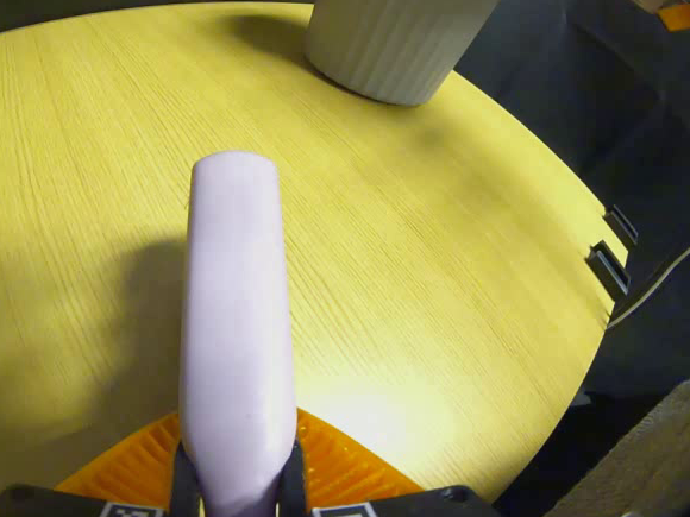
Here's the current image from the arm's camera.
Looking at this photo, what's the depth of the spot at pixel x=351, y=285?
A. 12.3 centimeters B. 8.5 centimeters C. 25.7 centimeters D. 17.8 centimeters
C
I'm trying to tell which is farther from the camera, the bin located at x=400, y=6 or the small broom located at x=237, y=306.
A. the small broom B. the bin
B
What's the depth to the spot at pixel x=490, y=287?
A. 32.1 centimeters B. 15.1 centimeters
A
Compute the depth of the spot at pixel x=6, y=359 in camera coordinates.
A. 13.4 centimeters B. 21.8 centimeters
A
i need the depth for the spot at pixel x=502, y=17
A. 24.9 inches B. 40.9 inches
A
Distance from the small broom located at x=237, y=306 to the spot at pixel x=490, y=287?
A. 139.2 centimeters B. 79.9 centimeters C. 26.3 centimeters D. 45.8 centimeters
C
